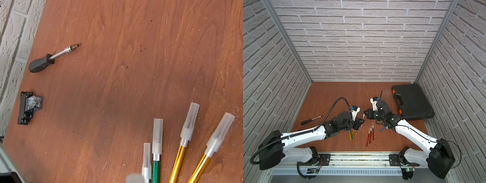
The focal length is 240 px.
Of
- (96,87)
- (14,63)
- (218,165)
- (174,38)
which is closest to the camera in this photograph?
(218,165)

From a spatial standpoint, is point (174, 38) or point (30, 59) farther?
point (30, 59)

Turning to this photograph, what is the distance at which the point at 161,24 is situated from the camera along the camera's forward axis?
34.2 cm

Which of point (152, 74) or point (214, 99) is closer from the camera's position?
point (214, 99)

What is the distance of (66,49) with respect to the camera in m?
0.505

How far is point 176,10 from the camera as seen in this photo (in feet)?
1.073

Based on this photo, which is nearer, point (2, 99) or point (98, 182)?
point (98, 182)

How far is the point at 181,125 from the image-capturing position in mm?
296

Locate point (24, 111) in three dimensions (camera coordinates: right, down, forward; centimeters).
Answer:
(-21.5, 3.7, 56.4)

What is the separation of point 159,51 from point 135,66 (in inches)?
1.83

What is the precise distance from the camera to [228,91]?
0.261 m

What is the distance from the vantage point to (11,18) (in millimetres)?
656

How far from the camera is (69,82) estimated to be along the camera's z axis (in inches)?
19.27

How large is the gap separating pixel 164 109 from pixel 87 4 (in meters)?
0.285

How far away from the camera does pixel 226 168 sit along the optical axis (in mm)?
253

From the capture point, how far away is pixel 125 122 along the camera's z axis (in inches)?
14.27

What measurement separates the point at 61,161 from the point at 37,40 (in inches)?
12.16

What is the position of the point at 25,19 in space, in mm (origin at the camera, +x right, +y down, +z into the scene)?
(-266, -188, 677)

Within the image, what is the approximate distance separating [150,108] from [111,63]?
0.112m

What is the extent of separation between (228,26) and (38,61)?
0.426 meters

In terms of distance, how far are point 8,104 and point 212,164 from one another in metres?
0.607

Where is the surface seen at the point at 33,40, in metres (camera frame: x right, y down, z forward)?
(-0.250, -0.139, 0.702)

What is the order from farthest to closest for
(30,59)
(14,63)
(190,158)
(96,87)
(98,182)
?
1. (14,63)
2. (30,59)
3. (96,87)
4. (98,182)
5. (190,158)
